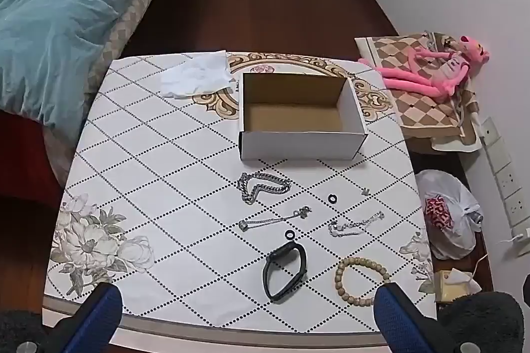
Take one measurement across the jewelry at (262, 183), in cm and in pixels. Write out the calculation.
Real size ≈ 6.3 cm
Edge pixels: (240, 191), (280, 177)
Size in pixels = √((280 − 240)² + (191 − 177)²) = 42 px
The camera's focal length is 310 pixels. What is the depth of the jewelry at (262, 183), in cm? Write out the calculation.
Distance from the camera = focal length × real size ÷ size in pixels = 310 × 6.3 ÷ 42 = 46.5 cm
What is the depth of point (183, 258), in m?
0.396
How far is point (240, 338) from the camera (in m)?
0.353
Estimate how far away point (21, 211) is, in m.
0.864
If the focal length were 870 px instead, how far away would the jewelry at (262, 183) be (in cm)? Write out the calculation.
Distance from the camera = focal length × real size ÷ size in pixels = 870 × 6.3 ÷ 42 = 130.5 cm
